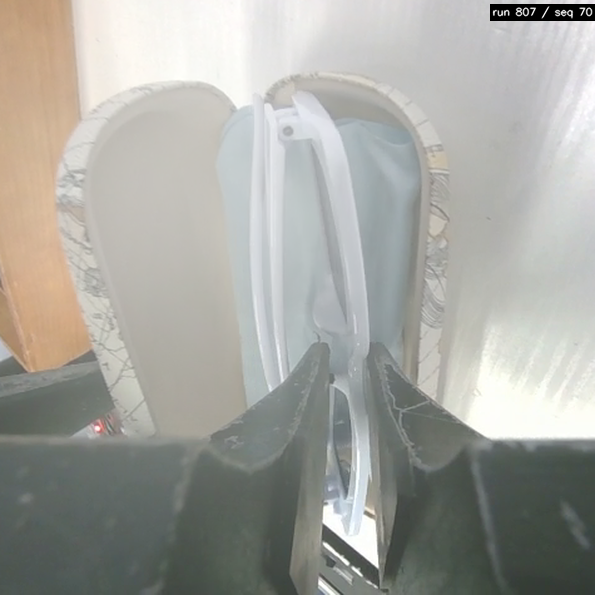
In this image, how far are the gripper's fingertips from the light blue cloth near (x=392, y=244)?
About 4.2 cm
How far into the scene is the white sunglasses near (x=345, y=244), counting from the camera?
About 11.5 cm
